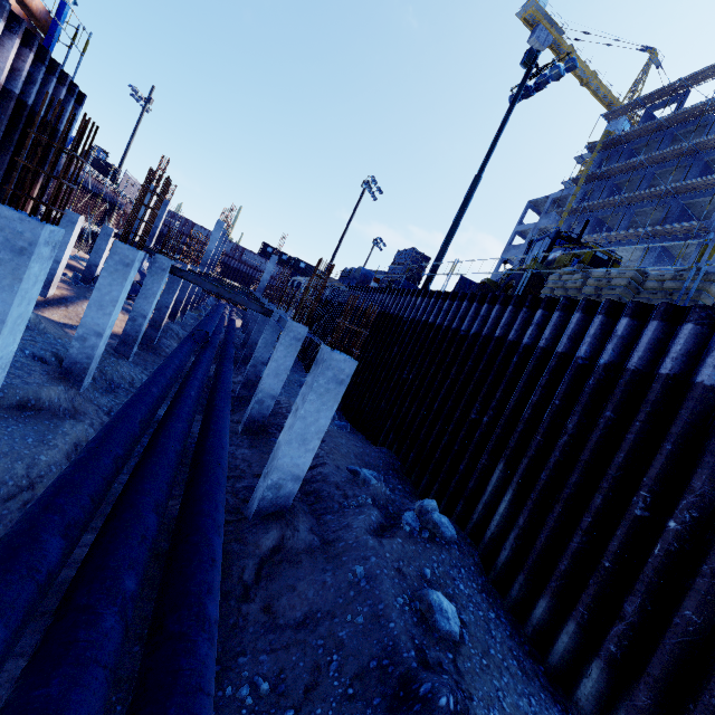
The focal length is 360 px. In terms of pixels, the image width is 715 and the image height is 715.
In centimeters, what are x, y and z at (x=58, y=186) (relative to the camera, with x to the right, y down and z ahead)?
(-436, -250, 521)

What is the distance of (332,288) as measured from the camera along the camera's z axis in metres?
26.7

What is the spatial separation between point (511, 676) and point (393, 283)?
17.4 meters

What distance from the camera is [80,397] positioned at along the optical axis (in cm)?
969

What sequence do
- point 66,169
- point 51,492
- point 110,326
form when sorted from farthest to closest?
point 110,326 → point 66,169 → point 51,492

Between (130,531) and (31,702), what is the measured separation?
1832 millimetres

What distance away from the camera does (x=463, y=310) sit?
11.2 metres

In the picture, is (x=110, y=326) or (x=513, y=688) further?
(x=110, y=326)

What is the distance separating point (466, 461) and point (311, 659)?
208 inches

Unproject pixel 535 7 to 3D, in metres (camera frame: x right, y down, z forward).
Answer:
(24.07, -47.30, 48.28)

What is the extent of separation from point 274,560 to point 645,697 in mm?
5291

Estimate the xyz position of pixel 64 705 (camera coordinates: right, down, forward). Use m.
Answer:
(-2.08, 2.47, 2.54)

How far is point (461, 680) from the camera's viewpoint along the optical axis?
14.9 feet

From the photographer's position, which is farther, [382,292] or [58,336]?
[382,292]

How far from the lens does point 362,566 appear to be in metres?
5.76

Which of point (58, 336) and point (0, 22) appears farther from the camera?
point (58, 336)

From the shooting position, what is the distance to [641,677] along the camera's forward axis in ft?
15.0

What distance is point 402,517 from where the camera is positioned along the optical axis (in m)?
7.30

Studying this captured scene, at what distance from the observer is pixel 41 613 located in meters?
4.85

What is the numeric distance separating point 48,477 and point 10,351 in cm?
277

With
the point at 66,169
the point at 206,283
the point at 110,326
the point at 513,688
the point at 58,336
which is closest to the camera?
the point at 513,688

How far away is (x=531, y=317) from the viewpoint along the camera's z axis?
878 cm

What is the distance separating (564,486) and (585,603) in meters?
1.74
